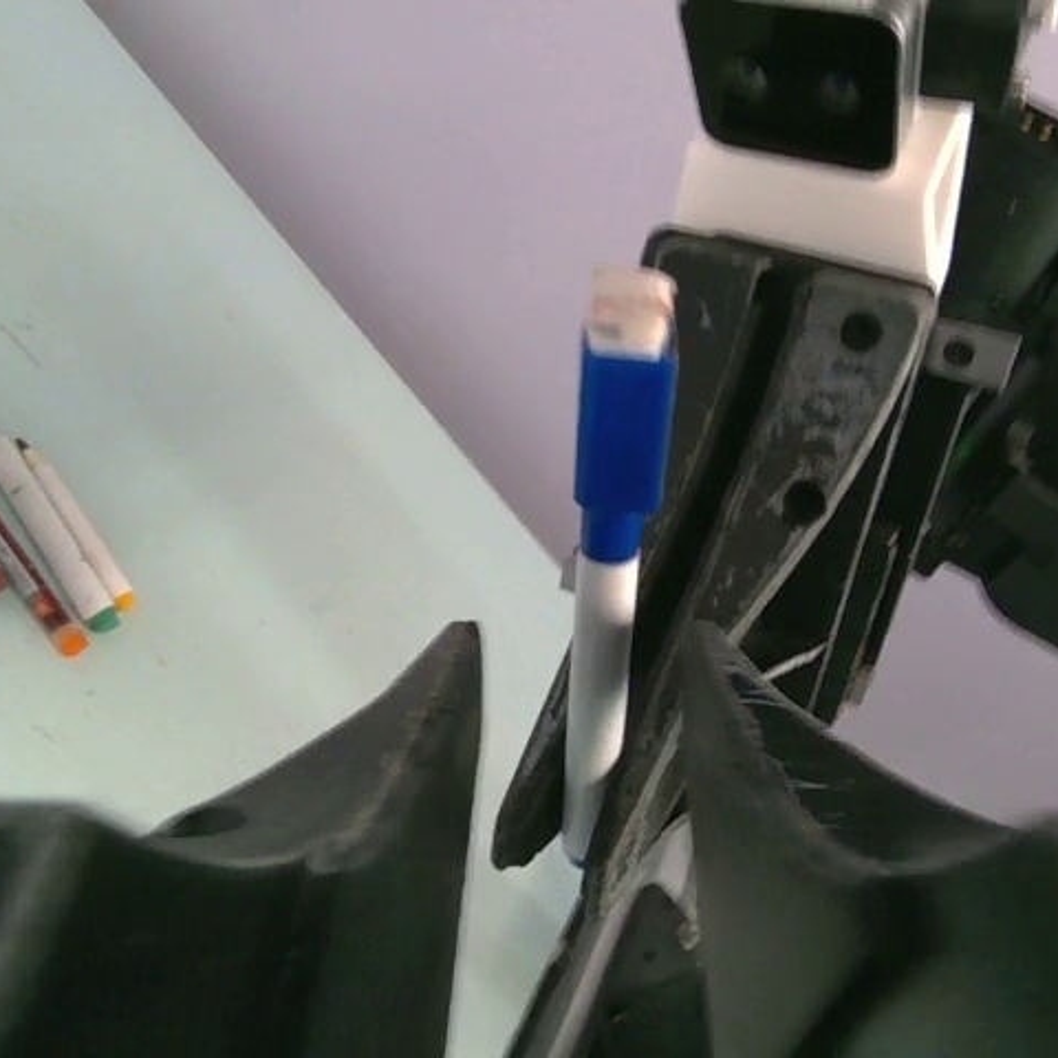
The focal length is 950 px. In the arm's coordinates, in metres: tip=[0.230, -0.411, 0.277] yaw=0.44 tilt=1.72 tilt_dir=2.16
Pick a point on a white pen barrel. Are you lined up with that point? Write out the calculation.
White pen barrel: pixel (607, 583)
Spot straight below the gripper: (581, 643)
Offset right in the image ≈ -0.008 m (measured in the arm's xy plane; from this camera angle, the point appears right of the landing spot)
Offset up in the image ≈ -0.004 m
Image right, in the arm's axes = (cos(yaw), sin(yaw)) = (cos(0.44), sin(0.44)) = (0.905, 0.426)
Image up, in the arm's axes = (-sin(yaw), cos(yaw)) = (-0.426, 0.905)
Move = offset right × image right + offset up × image up = -0.008 × (0.905, 0.426) + (-0.004) × (-0.426, 0.905) = (-0.006, -0.007) m
Goal = tip + move = (0.230, -0.411) + (-0.006, -0.007) = (0.224, -0.418) m
Distance to move = √((-0.006)² + (-0.007)²) = 0.009 m
Lined up (within 0.02 m)? 0.009 < 0.02, so yes
